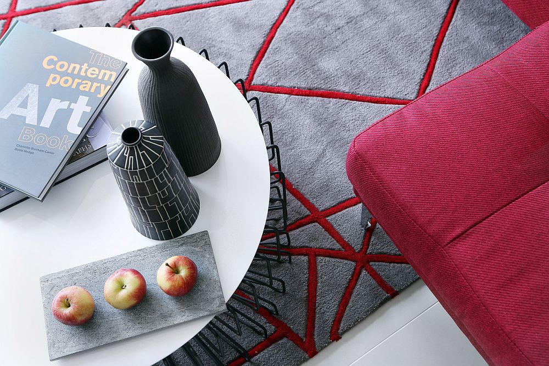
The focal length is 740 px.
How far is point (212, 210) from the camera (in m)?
1.313
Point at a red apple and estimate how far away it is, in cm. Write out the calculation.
Position in the image: (73, 305)
Edges: (51, 308), (95, 304)
Apparent size = √((95 - 51)² + (308 - 304)²) = 44 px
True size ≈ 6.9 cm
Depth = focal length × true size / apparent size = 740 × 6.9 / 44 = 116.0 cm
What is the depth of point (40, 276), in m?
1.267
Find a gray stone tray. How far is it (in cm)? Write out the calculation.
Position in the image: (145, 310)
Edges: (46, 325), (216, 269)
Apparent size = √((216 - 46)² + (325 - 269)²) = 179 px
True size ≈ 29.3 cm
Depth = focal length × true size / apparent size = 740 × 29.3 / 179 = 121.1 cm
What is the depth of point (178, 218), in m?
1.247
